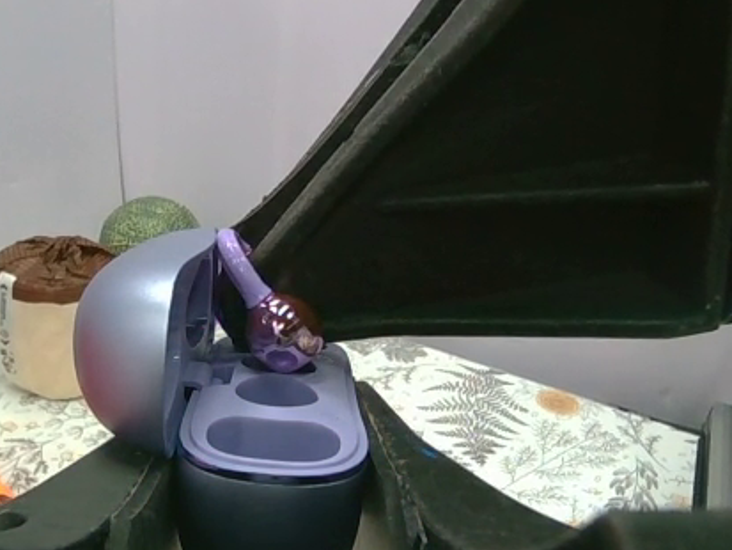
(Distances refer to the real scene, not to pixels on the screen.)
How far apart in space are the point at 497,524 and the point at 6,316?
0.585 meters

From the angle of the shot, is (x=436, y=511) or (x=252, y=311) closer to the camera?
(x=436, y=511)

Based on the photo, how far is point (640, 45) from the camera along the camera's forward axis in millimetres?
101

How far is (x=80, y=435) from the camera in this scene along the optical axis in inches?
22.02

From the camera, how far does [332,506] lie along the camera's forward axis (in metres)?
0.089

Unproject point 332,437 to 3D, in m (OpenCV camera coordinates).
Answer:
(-0.005, 0.023, 0.099)

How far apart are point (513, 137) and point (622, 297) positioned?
32 mm

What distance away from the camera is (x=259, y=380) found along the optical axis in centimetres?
11.2

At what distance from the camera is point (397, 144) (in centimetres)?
11.0

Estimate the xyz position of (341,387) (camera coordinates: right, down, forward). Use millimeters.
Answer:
(-4, 19, 117)

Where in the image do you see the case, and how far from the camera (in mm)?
[270, 487], 85 mm

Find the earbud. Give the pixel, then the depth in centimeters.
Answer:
(280, 327), 11.7 centimeters

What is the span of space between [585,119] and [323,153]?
1.90 inches

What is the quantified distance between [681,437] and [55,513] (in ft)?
2.251

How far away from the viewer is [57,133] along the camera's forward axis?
80.2 centimetres

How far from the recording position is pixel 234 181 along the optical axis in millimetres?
847

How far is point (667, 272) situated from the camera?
11.4 centimetres

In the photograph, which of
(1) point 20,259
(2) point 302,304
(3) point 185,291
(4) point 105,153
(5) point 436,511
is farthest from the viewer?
(4) point 105,153

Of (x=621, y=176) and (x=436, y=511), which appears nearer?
(x=436, y=511)
